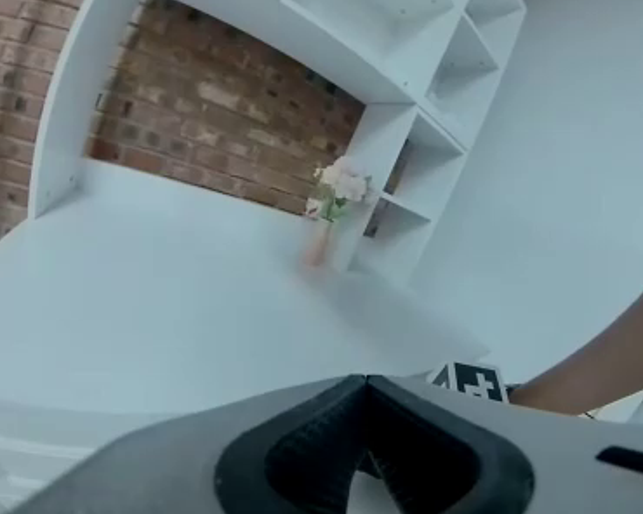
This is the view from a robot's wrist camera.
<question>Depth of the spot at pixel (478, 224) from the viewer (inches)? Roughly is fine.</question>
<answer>38 inches.</answer>
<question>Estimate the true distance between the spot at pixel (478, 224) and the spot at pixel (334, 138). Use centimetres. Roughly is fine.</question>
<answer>68 centimetres.</answer>
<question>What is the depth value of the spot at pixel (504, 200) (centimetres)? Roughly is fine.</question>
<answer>88 centimetres.</answer>
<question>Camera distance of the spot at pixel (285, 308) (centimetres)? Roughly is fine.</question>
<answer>47 centimetres.</answer>
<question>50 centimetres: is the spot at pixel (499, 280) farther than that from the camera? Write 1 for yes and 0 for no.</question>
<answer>1</answer>
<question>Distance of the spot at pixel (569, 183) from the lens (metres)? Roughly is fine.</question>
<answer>0.67 metres.</answer>
